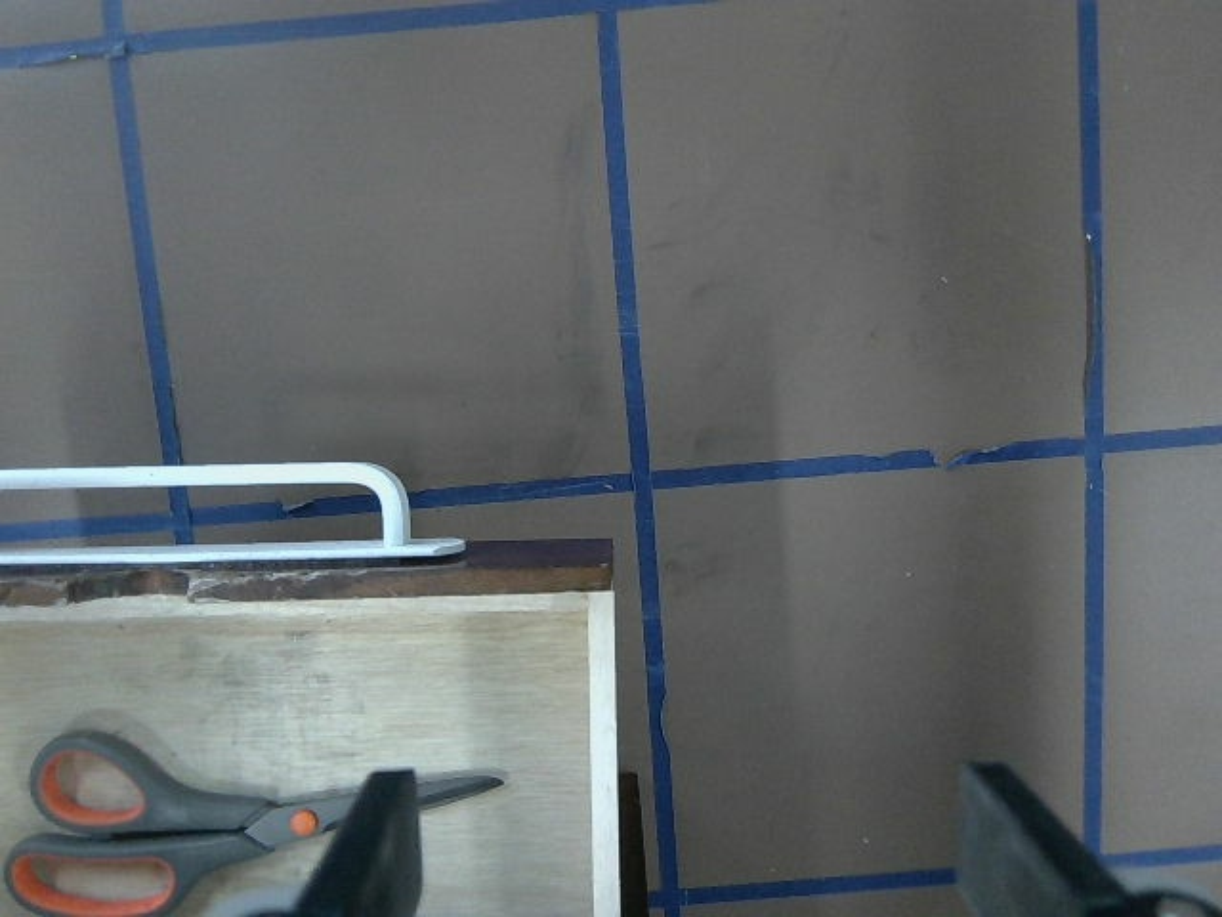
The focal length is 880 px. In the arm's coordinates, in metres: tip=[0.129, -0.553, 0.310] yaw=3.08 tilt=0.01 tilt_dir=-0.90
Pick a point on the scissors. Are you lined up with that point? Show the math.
Scissors: pixel (176, 831)
Spot straight below the gripper: (645, 519)
Gap right in the picture ≈ -0.194 m
Gap up in the picture ≈ -0.106 m
Picture right, in the arm's axes = (cos(yaw), sin(yaw)) = (cos(3.08), sin(3.08)) = (-0.998, 0.062)
Picture up, in the arm's axes = (-sin(yaw), cos(yaw)) = (-0.062, -0.998)
Move = gap right × picture right + gap up × picture up = -0.194 × (-0.998, 0.062) + (-0.106) × (-0.062, -0.998) = (0.200, 0.094) m
Goal = tip + move = (0.129, -0.553) + (0.200, 0.094) = (0.329, -0.459) m
Distance to move = √(0.200² + 0.094²) = 0.221 m
Lined up (within 0.02 m)? 0.221 ≥ 0.02, so no
